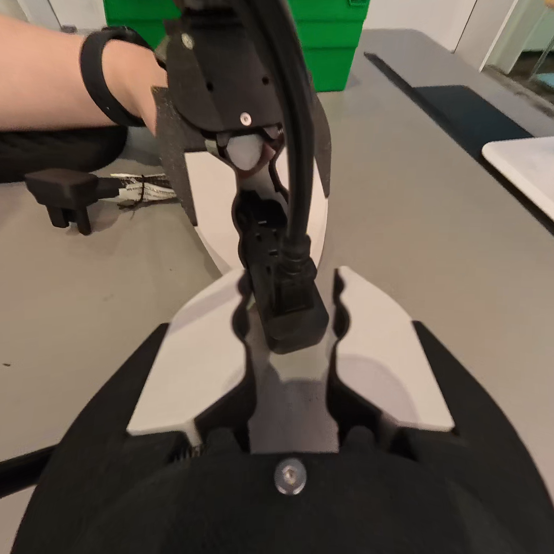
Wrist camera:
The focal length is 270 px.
Operator: Estimate the distance between the camera and pixel column 201, row 189. Report lengths in inches. Round it.
Robot: 6 inches
Operator: How far away does pixel column 61, row 349 sit from the point where this was shot, in inches? Round it.
Robot: 7 inches
Operator: Which is nearer in depth, pixel column 136, row 38 or pixel column 538, row 89?
Robot: pixel column 136, row 38
Operator: Estimate the distance between the camera and pixel column 157, row 181. Report lengths in inches. Round it.
Robot: 10 inches
Operator: What depth does the camera see pixel column 466, row 50 at, in inches? Round it.
Robot: 100 inches
Operator: What's the distance from my viewpoint to pixel column 79, row 234, in inches? Round it.
Robot: 9 inches
